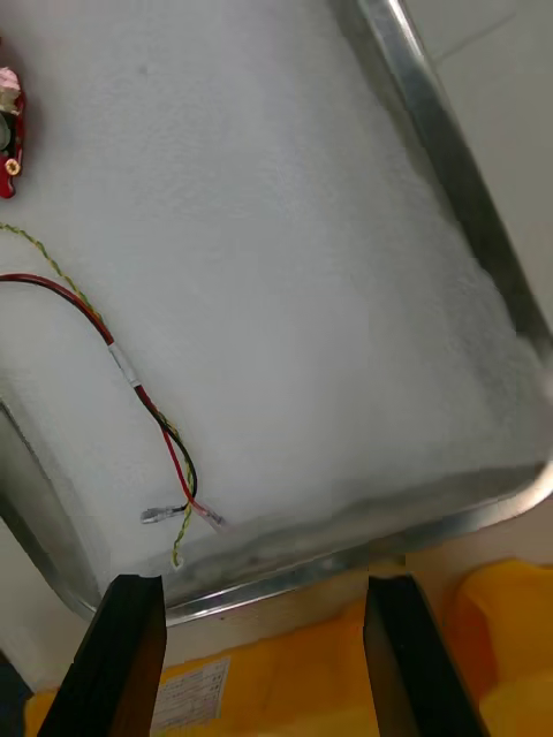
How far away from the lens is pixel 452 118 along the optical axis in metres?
0.14

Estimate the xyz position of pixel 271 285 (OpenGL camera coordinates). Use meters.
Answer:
(0.002, 0.035, -0.194)

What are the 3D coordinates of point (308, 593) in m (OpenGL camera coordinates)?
(0.022, -0.122, -0.244)

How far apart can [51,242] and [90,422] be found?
8.9 centimetres

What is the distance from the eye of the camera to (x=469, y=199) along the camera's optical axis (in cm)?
14.9

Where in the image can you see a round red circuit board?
(8,127)

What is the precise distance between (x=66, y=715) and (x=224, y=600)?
0.506ft

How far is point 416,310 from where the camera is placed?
18.6 centimetres

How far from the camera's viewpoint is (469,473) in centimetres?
18.8

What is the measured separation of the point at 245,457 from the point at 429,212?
13.3 centimetres

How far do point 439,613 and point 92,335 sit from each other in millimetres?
223

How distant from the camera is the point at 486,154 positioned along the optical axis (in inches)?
6.70

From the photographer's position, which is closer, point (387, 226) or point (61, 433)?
point (387, 226)

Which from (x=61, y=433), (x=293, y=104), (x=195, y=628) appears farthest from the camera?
(x=195, y=628)

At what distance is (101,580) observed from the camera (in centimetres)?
24.3

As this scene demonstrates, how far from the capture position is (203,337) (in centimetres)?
20.7

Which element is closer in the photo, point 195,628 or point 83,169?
point 83,169

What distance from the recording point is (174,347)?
210mm
